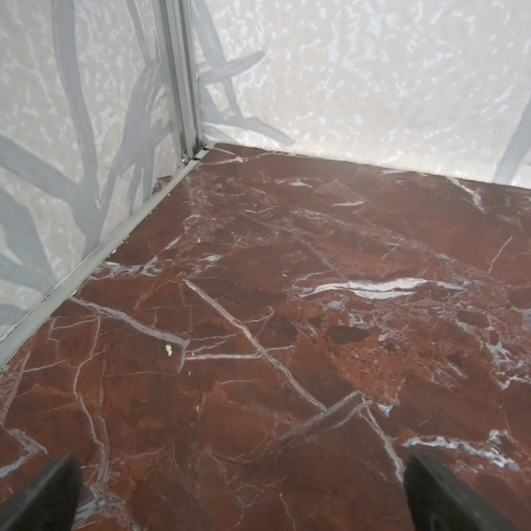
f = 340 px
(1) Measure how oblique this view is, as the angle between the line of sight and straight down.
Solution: 48°
